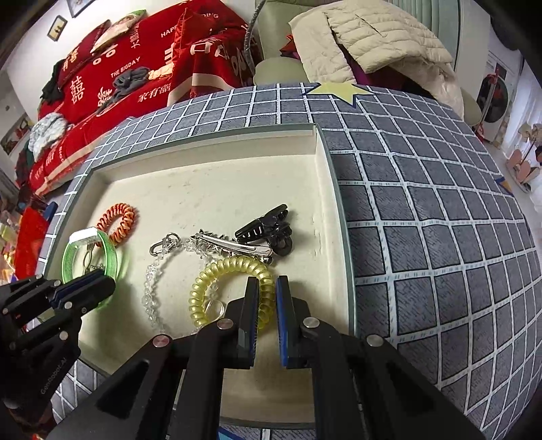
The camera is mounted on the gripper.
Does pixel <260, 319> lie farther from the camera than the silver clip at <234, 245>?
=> Nope
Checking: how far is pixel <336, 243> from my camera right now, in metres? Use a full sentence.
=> The distance from the camera to pixel <336, 243> is 0.122 metres.
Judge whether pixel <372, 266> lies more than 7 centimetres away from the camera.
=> Yep
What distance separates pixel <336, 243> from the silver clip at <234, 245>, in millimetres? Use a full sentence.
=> From pixel <336, 243> to the silver clip at <234, 245> it is 68 millimetres.
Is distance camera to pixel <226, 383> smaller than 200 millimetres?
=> Yep
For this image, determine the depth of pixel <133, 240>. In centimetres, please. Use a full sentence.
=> The distance between the lens and pixel <133, 240> is 16.6 centimetres.
